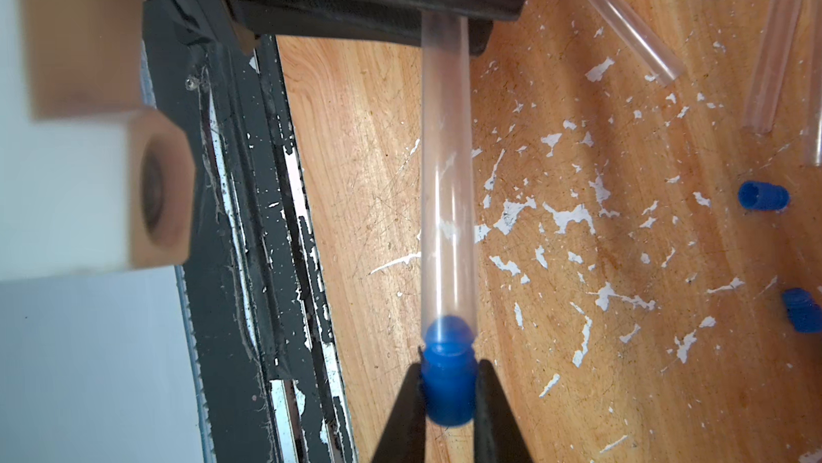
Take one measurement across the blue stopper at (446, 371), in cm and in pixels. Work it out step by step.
Real span ~ 1.4 cm
Edge pixels: (421, 371), (477, 371)
Apparent span = 477 - 421 = 56 px
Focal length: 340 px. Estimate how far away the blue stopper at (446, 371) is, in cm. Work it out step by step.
Depth = focal length * real span / apparent span = 340 * 1.4 / 56 = 8.5 cm
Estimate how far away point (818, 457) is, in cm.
20.6
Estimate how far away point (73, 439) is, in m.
0.29
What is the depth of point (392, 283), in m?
0.25
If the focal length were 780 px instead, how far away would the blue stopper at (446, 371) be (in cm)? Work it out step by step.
Depth = focal length * real span / apparent span = 780 * 1.4 / 56 = 19.5 cm
